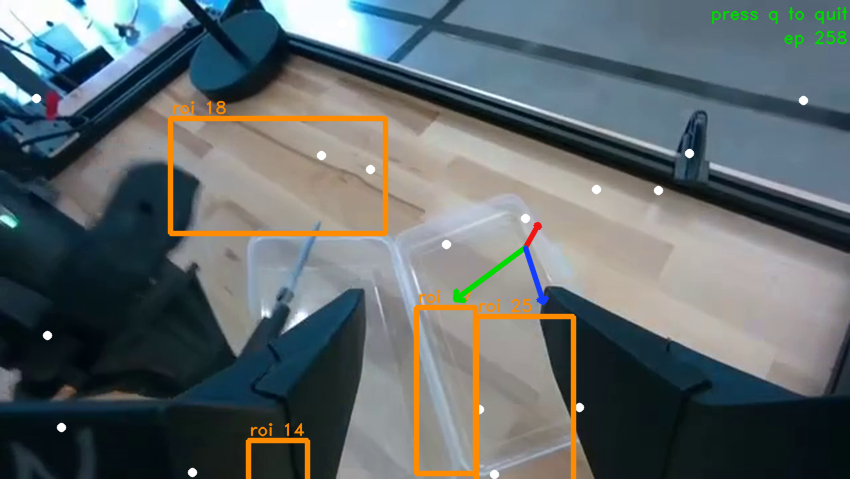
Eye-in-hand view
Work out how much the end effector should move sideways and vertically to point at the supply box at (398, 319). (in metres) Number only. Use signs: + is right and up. -0.032, -0.144
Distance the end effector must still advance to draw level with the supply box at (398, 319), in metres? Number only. 0.236
